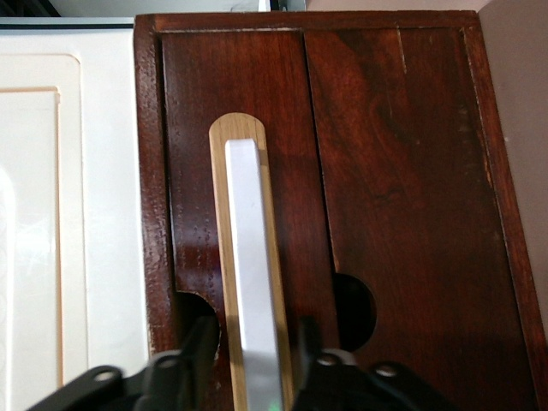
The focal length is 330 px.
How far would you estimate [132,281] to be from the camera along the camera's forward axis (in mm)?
160

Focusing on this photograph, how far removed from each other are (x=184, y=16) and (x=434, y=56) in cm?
13.9

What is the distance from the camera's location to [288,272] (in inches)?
6.39

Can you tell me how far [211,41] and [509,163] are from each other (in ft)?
0.572

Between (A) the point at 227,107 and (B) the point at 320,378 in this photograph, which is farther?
(A) the point at 227,107

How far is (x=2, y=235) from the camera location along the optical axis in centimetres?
15.8

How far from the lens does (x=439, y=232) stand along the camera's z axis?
0.570 ft

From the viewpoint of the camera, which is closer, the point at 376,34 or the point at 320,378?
the point at 320,378

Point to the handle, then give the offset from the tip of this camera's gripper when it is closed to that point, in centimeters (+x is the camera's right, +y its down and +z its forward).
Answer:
(248,257), offset (0.1, -3.3, -3.0)

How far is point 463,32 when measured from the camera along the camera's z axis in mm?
189

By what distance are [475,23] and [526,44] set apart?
0.116 ft

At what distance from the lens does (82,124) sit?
16.7 centimetres

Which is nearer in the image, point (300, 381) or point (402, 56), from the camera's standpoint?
point (300, 381)

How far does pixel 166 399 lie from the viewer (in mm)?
87

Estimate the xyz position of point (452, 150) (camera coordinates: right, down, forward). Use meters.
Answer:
(0.096, -0.033, 0.180)

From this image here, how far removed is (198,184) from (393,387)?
0.393 ft

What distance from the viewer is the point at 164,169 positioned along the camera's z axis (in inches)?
6.54

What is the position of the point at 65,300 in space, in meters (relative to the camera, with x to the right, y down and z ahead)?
(-0.100, 0.043, 0.157)
